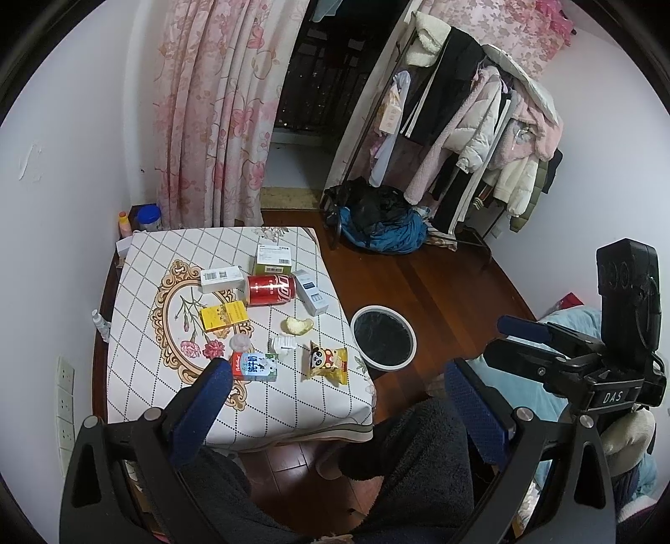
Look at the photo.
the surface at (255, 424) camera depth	40cm
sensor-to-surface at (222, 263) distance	61cm
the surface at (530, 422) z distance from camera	6cm
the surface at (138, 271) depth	50cm
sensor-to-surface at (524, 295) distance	173cm
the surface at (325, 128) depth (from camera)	248cm
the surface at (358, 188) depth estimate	142cm
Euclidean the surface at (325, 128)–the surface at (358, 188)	160cm
